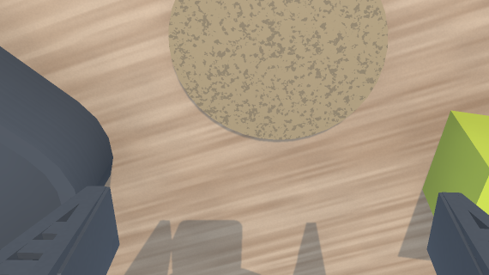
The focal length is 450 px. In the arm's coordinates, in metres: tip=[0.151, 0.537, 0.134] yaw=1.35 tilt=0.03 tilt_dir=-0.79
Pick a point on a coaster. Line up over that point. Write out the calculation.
Coaster: pixel (278, 35)
Where the gripper would land: (281, 45)
Error right in the picture ≈ -0.002 m
Error up in the picture ≈ 0.004 m
Picture right, in the arm's axes = (cos(yaw), sin(yaw)) = (cos(1.35), sin(1.35)) = (0.219, 0.976)
Picture up, in the arm's axes = (-sin(yaw), cos(yaw)) = (-0.976, 0.219)
Move = error right * picture right + error up * picture up = -0.002 * (0.219, 0.976) + 0.004 * (-0.976, 0.219) = (-0.004, -0.001) m
Target = tip + move = (0.151, 0.537) + (-0.004, -0.001) = (0.147, 0.536) m
Distance to move = sqrt((-0.004)^2 + (-0.001)^2) = 0.004 m
Lined up before the move (within 0.02 m)? 0.004 < 0.02, so yes
